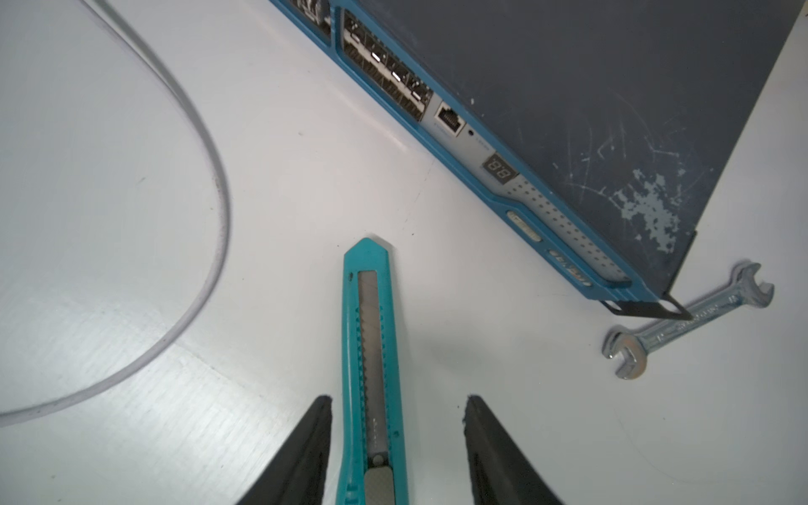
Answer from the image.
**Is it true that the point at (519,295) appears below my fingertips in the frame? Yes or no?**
no

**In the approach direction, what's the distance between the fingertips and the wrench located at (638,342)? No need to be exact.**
~0.07 m

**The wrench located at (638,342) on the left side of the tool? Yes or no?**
no

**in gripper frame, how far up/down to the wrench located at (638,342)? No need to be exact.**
0.04 m down

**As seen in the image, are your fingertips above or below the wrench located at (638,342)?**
below

